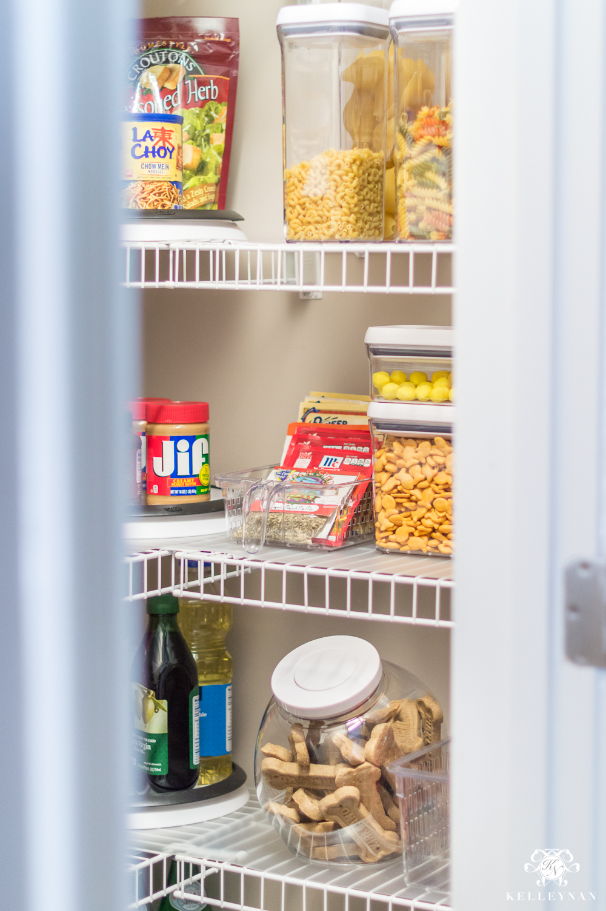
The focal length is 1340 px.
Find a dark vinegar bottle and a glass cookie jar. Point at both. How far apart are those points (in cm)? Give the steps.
Dark vinegar bottle: pixel (166, 701), depth ≈ 150.2 cm
Glass cookie jar: pixel (339, 749), depth ≈ 138.2 cm
Difference across the image ≈ 19.3 cm
Depth difference = 150.2 - 138.2 = 12.0 cm
Total distance = √(difference across the image² + depth difference²) = √(19.3² + 12.0²) = 22.7 cm
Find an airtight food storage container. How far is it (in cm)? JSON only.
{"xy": [334, 119], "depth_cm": 138.1}
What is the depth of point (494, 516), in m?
0.977
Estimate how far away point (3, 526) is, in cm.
70.3
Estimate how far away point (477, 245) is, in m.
0.968
